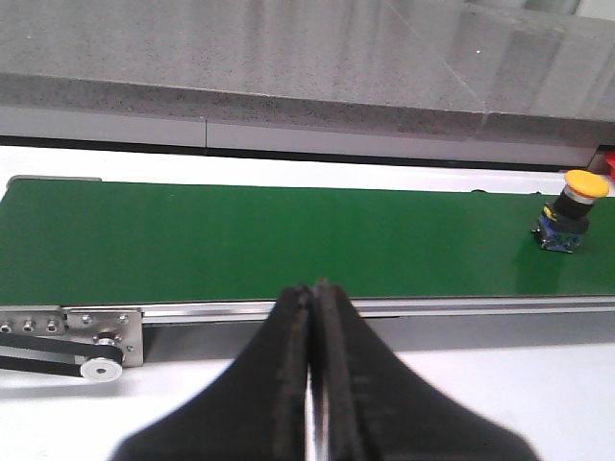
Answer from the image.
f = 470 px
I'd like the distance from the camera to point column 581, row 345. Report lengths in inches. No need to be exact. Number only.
18
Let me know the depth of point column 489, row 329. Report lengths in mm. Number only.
460
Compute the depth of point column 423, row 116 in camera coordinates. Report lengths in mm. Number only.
628
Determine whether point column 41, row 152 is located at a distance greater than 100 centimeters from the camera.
No
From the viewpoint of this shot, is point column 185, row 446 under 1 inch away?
No
